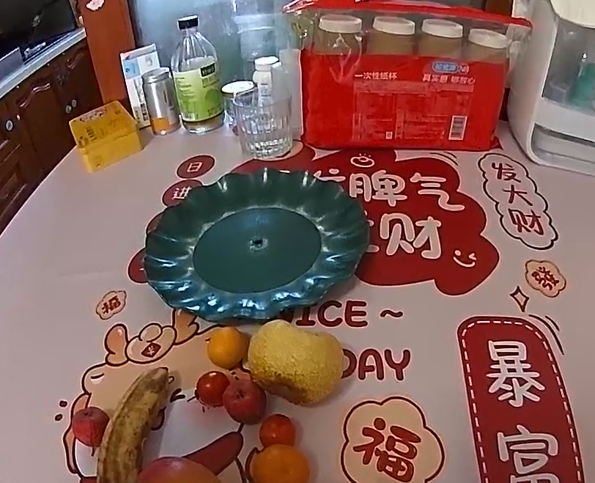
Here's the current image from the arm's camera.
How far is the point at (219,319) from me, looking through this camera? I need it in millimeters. 390 mm from the camera.
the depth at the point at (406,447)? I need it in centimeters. About 30.9 cm from the camera.
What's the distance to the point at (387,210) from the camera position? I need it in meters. About 0.535 m.
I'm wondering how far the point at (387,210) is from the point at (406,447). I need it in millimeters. roughly 299 mm
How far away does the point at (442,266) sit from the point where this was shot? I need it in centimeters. Its depth is about 45.7 cm.
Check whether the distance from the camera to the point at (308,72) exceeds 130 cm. No
